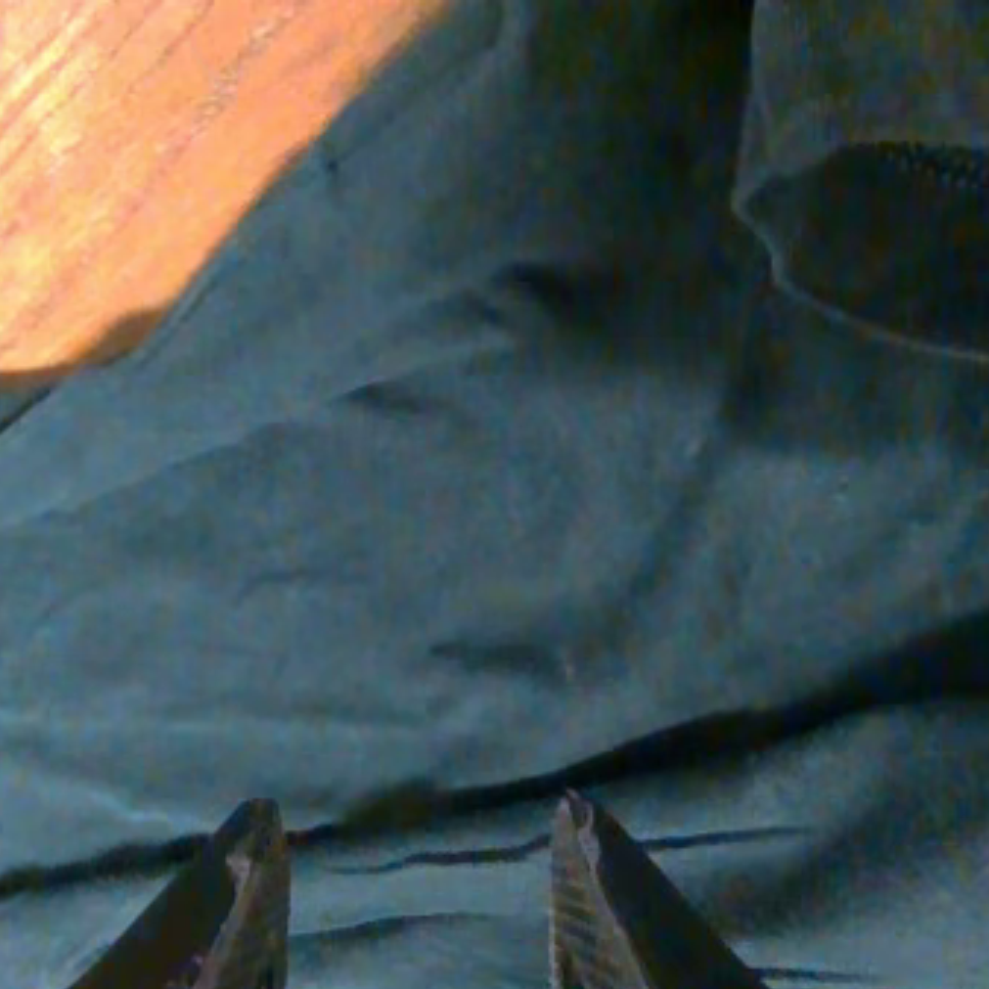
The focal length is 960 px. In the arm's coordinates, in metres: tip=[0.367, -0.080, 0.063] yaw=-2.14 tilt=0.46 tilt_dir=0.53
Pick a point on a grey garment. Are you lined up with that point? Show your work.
Grey garment: pixel (714, 453)
Going straight down, the gripper lands at: (597, 642)
Error right in the image ≈ 0.018 m
Error up in the image ≈ 0.034 m
Image right, in the arm's axes = (cos(yaw), sin(yaw)) = (cos(-2.14), sin(-2.14)) = (-0.539, -0.842)
Image up, in the arm's axes = (-sin(yaw), cos(yaw)) = (0.842, -0.539)
Move = error right × image right + error up × image up = 0.018 × (-0.539, -0.842) + 0.034 × (0.842, -0.539) = (0.019, -0.033) m
Goal = tip + move = (0.367, -0.080) + (0.019, -0.033) = (0.386, -0.113) m
Length of the move = √(0.019² + (-0.033)²) = 0.038 m
Lined up (within 0.02 m)? 0.038 ≥ 0.02, so no
